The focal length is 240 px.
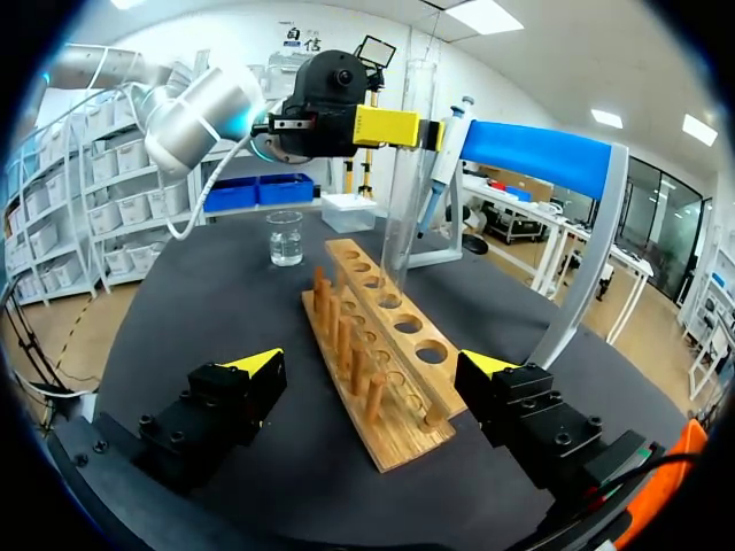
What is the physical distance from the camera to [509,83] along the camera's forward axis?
8.504 feet

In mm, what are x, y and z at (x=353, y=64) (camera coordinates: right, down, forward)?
(-19, -198, 174)

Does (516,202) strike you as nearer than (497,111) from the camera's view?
Yes

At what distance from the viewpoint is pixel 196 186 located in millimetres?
1326

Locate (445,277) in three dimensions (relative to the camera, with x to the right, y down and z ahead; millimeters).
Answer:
(127, 16, 412)

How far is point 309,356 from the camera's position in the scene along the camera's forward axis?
24.0cm

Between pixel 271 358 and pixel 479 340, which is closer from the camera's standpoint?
pixel 271 358

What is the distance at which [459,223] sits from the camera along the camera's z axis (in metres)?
0.443

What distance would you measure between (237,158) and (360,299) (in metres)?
2.246

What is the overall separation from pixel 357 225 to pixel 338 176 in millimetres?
1816

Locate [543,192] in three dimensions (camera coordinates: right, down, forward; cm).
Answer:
(240.4, -106.5, 266.1)

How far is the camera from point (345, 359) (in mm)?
202

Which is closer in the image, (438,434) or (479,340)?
(438,434)

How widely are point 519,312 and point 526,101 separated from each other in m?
4.729

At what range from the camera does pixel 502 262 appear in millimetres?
2422

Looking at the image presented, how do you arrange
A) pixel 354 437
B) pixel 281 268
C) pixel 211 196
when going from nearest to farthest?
pixel 354 437 < pixel 281 268 < pixel 211 196

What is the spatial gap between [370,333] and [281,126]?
8.55 inches

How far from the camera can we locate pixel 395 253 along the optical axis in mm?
168

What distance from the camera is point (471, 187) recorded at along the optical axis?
1897 millimetres

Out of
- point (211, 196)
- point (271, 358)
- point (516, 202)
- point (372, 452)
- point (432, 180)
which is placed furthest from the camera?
point (516, 202)

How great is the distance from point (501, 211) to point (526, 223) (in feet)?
1.594

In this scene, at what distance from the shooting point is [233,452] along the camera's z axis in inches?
5.06

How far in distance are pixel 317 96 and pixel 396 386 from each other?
27.2 cm
